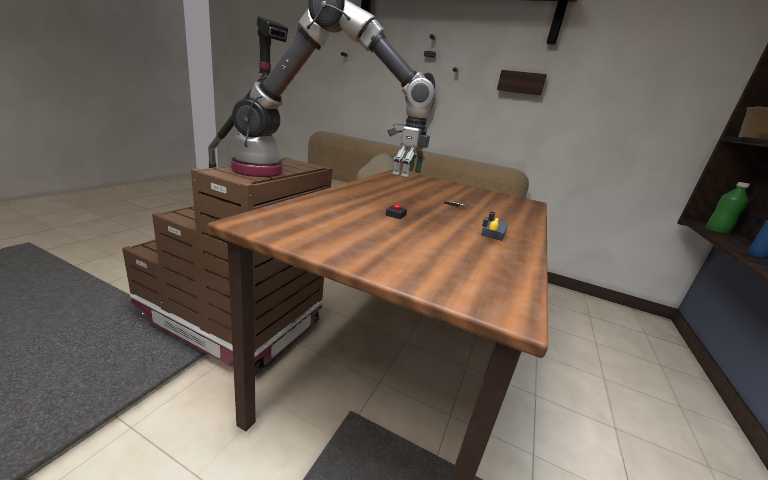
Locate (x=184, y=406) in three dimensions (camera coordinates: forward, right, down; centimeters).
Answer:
(126.4, -75.9, 63.4)

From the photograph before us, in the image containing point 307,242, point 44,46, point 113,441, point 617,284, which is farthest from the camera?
point 44,46

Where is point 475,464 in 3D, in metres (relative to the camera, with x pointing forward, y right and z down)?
(0.797, 0.220, 0.539)

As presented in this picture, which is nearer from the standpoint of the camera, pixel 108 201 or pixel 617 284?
pixel 617 284

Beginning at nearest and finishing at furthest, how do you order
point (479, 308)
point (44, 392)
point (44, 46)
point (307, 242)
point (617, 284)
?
point (479, 308) < point (307, 242) < point (44, 392) < point (617, 284) < point (44, 46)

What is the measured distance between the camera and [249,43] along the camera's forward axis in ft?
10.559

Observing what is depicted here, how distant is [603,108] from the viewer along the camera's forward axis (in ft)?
7.287

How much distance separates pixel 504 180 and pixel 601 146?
688mm

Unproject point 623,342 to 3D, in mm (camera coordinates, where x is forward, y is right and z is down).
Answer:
(2056, 1482, 634)

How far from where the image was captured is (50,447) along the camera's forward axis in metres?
1.044

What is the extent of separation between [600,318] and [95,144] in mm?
4550

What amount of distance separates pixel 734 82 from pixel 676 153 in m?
0.443

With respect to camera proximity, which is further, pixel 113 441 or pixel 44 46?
pixel 44 46

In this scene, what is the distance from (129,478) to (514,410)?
1.424 m

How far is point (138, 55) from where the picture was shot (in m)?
3.267

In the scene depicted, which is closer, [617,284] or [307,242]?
[307,242]

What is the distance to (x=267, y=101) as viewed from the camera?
110.3cm

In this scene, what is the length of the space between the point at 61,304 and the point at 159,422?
97.2cm

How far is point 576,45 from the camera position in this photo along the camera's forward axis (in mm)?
2183

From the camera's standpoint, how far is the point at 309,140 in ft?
9.704

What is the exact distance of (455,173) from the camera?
2465 millimetres

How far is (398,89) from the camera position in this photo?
275.1 centimetres

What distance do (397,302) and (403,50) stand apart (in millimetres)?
2540
